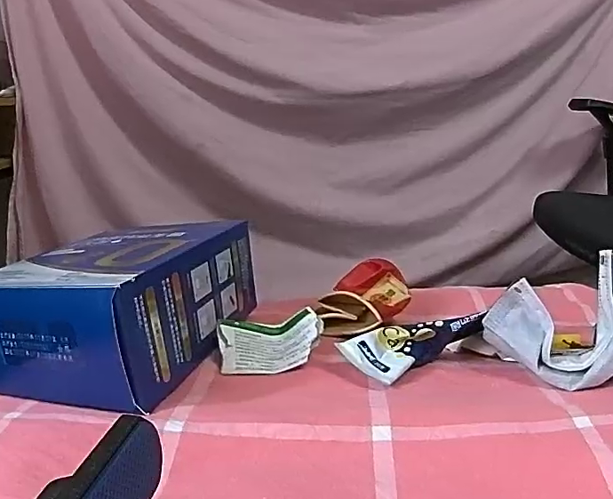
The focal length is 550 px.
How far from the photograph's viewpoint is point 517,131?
1.145 meters

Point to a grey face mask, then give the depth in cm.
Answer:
[607,328], 30.1 cm

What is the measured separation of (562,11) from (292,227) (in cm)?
79.3

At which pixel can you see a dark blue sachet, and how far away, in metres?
[409, 346], 0.335 metres

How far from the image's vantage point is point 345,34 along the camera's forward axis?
1108 millimetres

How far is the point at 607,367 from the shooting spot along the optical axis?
0.284 m

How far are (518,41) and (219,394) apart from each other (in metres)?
1.084

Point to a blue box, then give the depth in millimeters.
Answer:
(99,319), 262 millimeters

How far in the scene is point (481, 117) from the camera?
1.136 metres

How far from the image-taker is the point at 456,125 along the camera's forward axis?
3.746 ft

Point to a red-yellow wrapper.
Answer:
(374, 293)

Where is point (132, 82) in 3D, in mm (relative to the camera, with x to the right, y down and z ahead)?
(-377, -352, 1085)

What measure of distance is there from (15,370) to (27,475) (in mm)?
90

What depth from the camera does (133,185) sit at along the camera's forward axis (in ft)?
3.708

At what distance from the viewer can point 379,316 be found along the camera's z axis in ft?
1.216

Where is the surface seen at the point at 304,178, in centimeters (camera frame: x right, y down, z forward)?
(-0.6, -15.0, 115.1)

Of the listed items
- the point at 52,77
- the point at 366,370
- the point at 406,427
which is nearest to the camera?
the point at 406,427

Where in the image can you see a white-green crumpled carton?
[265,346]

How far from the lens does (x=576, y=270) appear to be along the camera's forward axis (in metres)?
1.239

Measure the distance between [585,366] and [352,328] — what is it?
0.163m

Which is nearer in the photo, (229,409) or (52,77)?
(229,409)

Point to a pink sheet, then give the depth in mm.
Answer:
(365, 57), 1108 mm

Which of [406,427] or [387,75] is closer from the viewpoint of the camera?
[406,427]
